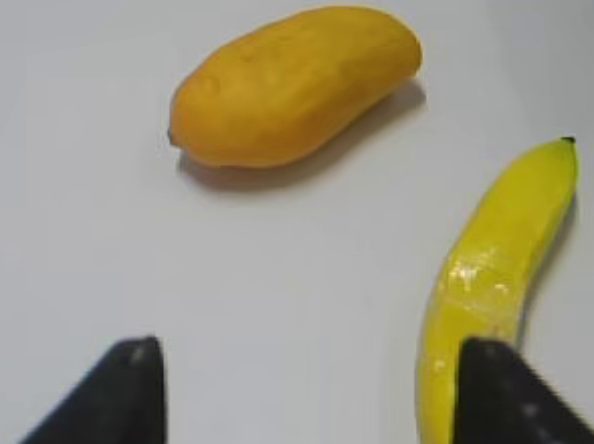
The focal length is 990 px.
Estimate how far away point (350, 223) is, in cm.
41.6
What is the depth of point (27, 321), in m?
0.39
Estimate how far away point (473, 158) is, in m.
0.44
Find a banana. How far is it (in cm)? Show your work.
Pixel: (491, 281)
Edges: (430, 297), (522, 334)
Span in the image = sqrt((522 - 430)^2 + (334 - 297)^2) = 99 px
Physical span ≈ 3.5 cm
Depth = focal length * physical span / span in the image = 990 * 3.5 / 99 = 35.0 cm
